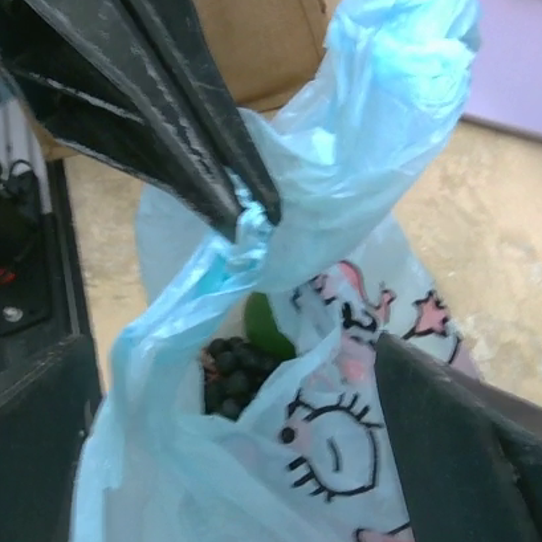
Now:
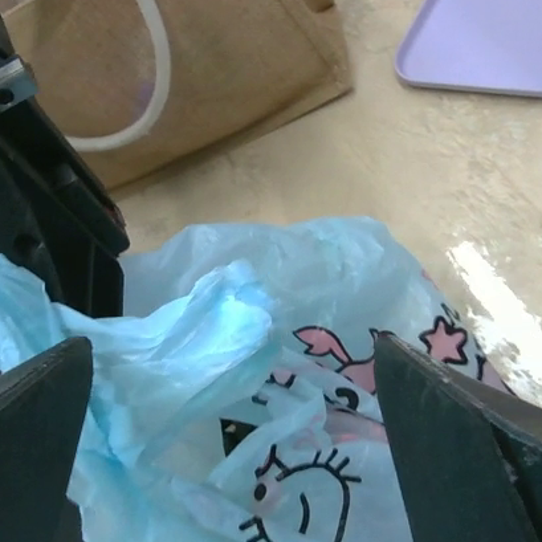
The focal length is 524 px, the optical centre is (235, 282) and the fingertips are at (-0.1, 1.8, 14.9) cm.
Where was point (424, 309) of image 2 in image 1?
[419, 281]
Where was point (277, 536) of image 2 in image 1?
[324, 474]
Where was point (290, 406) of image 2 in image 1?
[311, 339]
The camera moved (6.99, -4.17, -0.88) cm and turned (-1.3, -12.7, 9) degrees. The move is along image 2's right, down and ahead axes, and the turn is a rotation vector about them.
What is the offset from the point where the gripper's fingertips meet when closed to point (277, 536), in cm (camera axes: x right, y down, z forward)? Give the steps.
Same point in image 1: (324, 474)
Lens distortion: small
Without the rotation = (324, 474) rotated by (1.3, 12.7, -9) degrees = (480, 447)
Disparity in x = 480 - 277 = 203 px
Pixels from centre = 480 - 235 = 245 px
Depth = (focal length * move right - pixels from centre * move ahead) / disparity = (524 * 6.99 - 245 * (-0.88)) / 203 = (3662.76 - (-215.6)) / 203 = 3878.36 / 203 = 19.1 cm
Right of the camera = (x - centre x) * depth / focal length = (277 - 235) * 19.1 / 524 = 1.5 cm
Down from the camera = (y - centre y) * depth / focal length = (536 - 282) * 19.1 / 524 = 9.3 cm
From the fingertips = (right, down, depth) - fingertips = (1.5, 9.3, 19.1) - (-0.1, 1.8, 14.9) = (1.6, 7.5, 4.2) cm
Is that point where the fingertips would close? no
